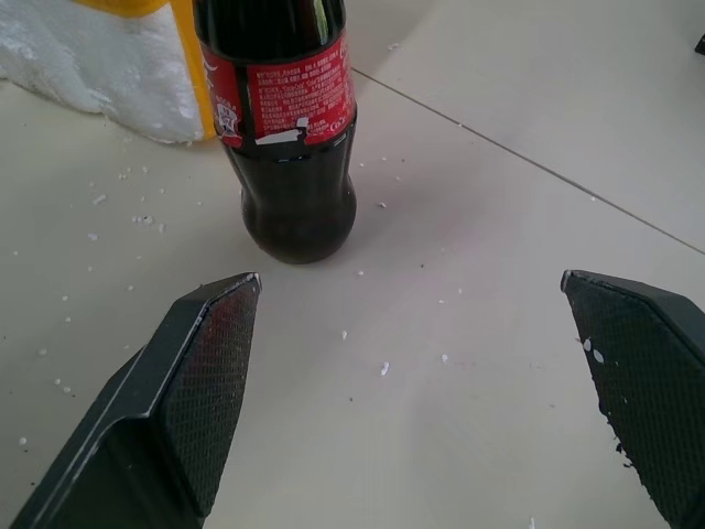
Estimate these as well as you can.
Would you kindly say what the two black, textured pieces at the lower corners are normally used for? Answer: They are normally used for gripping and picking up objects.
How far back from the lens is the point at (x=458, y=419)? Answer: 192 mm
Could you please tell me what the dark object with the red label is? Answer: It is a bottle of dark soda, which looks like cola.
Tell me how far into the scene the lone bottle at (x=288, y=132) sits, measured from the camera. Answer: 154 mm
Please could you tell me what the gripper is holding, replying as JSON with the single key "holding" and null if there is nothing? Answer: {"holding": null}
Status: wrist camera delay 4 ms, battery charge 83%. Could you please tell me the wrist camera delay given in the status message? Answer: The wrist camera delay is 4 ms.
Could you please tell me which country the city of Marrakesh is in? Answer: Marrakesh is in Morocco.
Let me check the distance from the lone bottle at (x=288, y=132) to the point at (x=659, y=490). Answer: 139 mm
